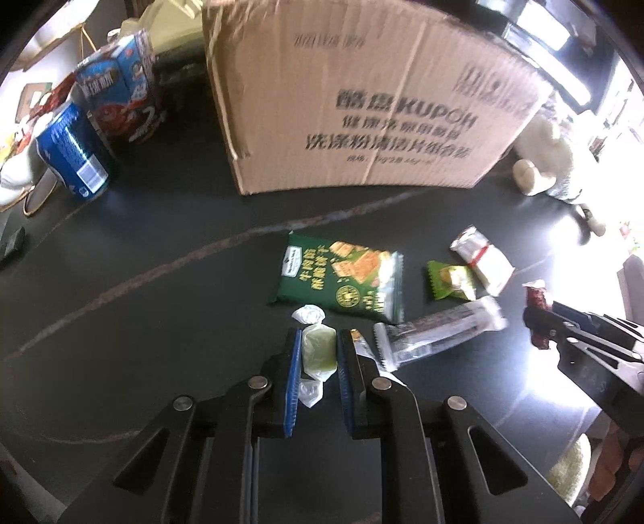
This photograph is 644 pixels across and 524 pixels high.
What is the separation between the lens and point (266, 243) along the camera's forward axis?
176 mm

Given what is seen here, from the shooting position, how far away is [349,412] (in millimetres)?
73

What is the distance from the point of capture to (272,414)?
0.218ft

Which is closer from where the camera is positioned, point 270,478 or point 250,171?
point 270,478

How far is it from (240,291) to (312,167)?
102mm

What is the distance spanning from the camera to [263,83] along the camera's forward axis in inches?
3.76

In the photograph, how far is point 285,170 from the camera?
6.56 inches

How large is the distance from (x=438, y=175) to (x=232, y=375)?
0.230m

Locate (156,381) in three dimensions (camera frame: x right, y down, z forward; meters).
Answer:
(-0.113, 0.075, 0.133)

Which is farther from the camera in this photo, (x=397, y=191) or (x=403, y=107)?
(x=397, y=191)

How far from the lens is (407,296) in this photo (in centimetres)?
17.1

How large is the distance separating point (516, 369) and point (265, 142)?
267mm

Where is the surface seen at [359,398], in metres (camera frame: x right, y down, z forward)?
(0.014, 0.042, 0.075)

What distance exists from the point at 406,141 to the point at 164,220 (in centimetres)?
20.1

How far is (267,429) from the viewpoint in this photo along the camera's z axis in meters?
0.063

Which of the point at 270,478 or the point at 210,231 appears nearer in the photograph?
the point at 270,478

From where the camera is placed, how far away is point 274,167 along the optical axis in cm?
16.2
